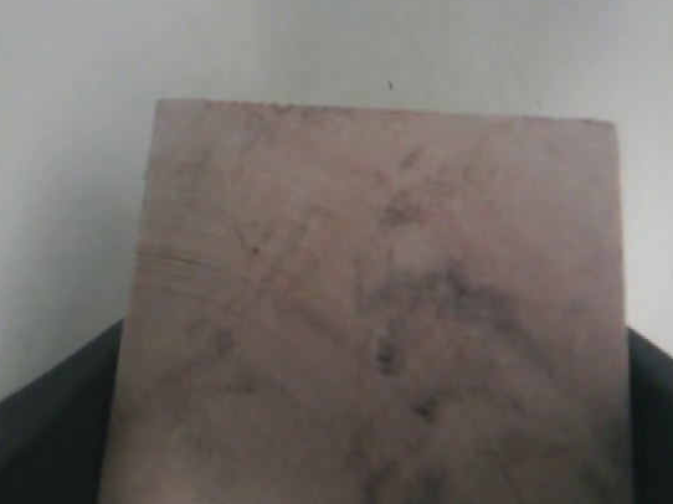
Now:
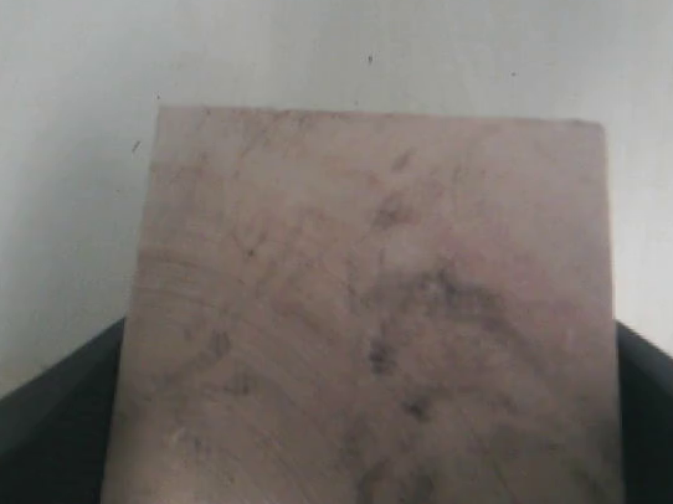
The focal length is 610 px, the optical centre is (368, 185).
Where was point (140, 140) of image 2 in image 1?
[143, 158]
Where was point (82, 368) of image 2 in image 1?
on the gripper
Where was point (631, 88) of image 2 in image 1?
[661, 103]
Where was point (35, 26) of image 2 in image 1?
[24, 33]
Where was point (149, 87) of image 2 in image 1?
[151, 100]
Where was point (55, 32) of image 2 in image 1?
[46, 40]
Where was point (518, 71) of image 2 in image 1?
[543, 84]
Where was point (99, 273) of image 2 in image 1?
[103, 302]
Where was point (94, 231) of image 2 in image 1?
[96, 256]
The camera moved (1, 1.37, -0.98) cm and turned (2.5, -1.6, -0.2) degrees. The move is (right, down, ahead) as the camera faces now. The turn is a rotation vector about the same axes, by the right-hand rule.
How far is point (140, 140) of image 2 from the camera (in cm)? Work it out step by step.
Match in image 1: (143, 158)
Lens distortion: small
Without the rotation = (143, 158) rotated by (-2.5, 1.6, 0.2) degrees = (162, 184)
Shift in y = 184 − 140 = 44 px
Pixels from centre = 184 − 185 = -1 px
Depth = (focal length × move down − pixels from centre × move ahead) ÷ shift = (610 × 1.37 − (-1) × (-0.98)) ÷ 44 = (835.7 − 0.98) ÷ 44 = 834.72 ÷ 44 = 19.0 cm
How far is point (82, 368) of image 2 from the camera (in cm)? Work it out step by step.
Match in image 1: it moves with the camera, so can't triangulate
Estimated depth ≈ 9.2 cm
